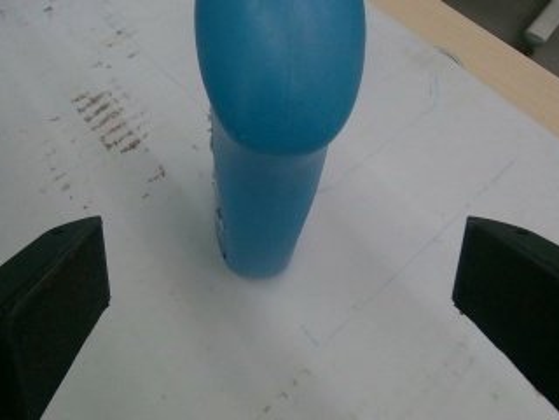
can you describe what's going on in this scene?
a smooth blue object with a rounded, bulging top stands upright on a worn white surface, between two dark gripper fingers. the surface has brownish scuffs and faint drawn lines, and there's a light wood-coloured edge at the upper right.
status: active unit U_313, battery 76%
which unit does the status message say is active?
U_313
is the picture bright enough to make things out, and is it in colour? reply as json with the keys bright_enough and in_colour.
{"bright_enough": true, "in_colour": true}
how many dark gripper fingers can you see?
two
distance from the blue bottle at pixel (271, 132) to point (338, 35)? No need to be exact.
32 mm
How much further away from here is point (123, 242) than the blue bottle at pixel (271, 132)? No need to be exact.
129 mm
